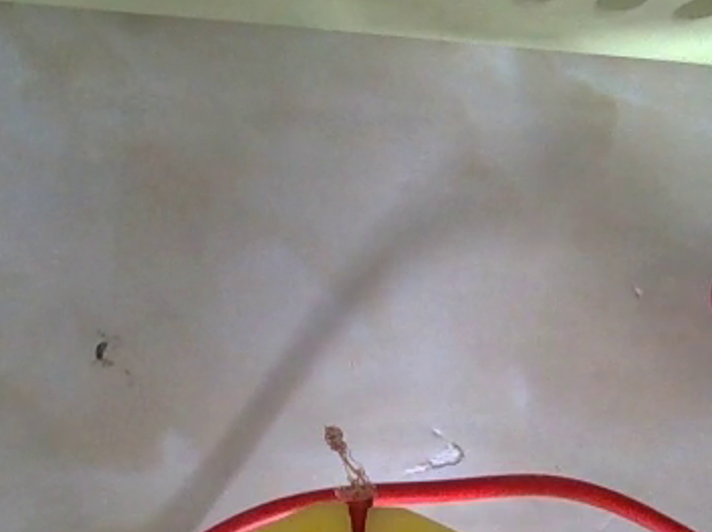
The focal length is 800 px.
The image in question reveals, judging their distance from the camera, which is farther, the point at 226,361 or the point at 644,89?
the point at 644,89

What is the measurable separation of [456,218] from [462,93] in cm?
2.4

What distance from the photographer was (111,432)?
0.394 ft

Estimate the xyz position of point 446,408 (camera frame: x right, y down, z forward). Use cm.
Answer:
(1.5, 2.4, 13.2)

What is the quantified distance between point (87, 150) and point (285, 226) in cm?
3.5

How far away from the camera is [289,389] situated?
0.418 ft

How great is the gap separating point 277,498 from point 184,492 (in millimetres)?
14

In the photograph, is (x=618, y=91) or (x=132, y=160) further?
(x=618, y=91)

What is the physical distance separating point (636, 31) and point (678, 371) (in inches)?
2.42

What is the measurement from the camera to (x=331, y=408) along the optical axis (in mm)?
128

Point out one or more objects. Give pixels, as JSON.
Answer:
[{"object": "red cable", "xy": [628, 508]}]

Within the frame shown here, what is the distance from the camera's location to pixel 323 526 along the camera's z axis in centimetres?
8.5

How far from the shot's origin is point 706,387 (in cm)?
14.3

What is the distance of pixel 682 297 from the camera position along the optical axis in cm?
14.7

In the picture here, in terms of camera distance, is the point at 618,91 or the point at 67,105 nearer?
the point at 67,105

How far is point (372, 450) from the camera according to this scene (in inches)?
5.04

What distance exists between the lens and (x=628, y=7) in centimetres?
13.2

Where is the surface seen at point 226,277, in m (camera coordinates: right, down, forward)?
(-0.021, 0.002, 0.129)
